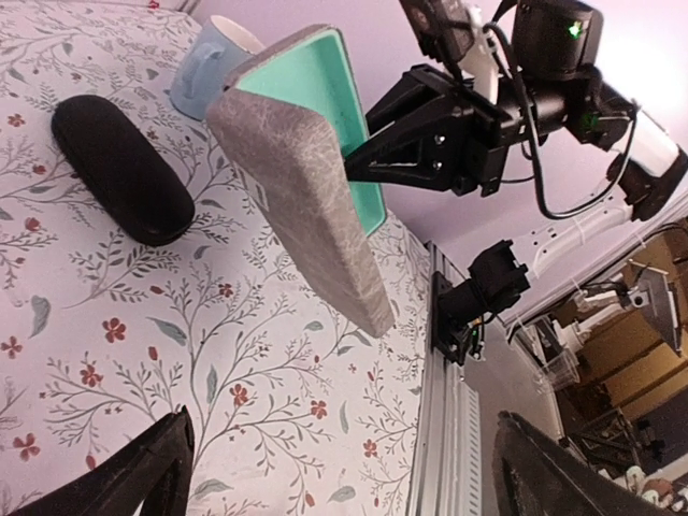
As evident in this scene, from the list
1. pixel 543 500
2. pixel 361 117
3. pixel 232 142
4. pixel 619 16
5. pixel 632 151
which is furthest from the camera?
pixel 619 16

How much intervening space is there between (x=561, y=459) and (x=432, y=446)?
1.083 feet

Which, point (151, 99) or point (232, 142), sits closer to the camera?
point (232, 142)

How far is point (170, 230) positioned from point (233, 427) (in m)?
0.145

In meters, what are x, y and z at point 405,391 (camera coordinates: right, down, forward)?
(0.071, 0.152, 0.378)

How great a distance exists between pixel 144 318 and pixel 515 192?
68.8 centimetres

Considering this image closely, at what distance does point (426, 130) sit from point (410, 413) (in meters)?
0.285

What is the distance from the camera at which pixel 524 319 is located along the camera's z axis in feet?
2.540

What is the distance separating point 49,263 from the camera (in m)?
0.183

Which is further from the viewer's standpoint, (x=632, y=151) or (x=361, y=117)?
(x=632, y=151)

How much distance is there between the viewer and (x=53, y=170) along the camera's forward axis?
216mm

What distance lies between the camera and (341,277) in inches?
6.73

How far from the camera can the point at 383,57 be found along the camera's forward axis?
604 millimetres

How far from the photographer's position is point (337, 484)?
0.793 ft

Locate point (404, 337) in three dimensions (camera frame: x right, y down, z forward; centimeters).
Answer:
(8.0, 10.5, 44.7)

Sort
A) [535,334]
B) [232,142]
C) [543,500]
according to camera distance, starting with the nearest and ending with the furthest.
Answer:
[543,500]
[232,142]
[535,334]

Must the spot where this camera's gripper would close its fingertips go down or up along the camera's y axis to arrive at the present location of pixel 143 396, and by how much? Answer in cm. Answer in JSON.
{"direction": "down", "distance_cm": 3.4}

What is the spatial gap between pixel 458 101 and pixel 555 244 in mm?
344

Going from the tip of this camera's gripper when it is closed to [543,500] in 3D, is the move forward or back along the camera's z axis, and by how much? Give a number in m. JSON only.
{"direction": "back", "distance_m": 0.027}

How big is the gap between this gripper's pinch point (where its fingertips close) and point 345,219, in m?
0.078

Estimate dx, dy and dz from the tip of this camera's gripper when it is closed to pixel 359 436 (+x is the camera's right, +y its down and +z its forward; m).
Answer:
(0.016, 0.108, 0.197)

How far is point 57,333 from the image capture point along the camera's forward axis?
0.165 m

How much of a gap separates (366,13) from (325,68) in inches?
20.95

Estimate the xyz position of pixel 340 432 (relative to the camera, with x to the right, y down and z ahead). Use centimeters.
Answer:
(-0.1, 14.8, 27.8)

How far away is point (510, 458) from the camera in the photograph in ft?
0.274

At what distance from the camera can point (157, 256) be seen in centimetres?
25.4

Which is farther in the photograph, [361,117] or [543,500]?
[361,117]
